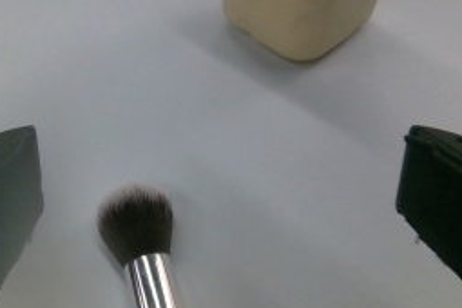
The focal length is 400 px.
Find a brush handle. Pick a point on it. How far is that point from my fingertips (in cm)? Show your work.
Where the fingertips would meet: pixel (215, 137), depth ≈ 11.2 cm
Brush handle: pixel (149, 269), depth ≈ 15.9 cm
Forward = object depth − fingertip depth = 15.9 − 11.2 = 4.7 cm
Right of the fingertips ≈ -2.3 cm
Down from the fingertips ≈ 5.6 cm
Distance = √(forward² + right² + down²) = √(4.7² + (-2.3)² + 5.6²) = 7.7 cm
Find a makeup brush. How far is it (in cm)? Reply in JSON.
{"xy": [134, 220], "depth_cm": 16.8}
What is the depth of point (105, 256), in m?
0.184
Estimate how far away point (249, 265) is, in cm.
17.6
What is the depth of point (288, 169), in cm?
20.4
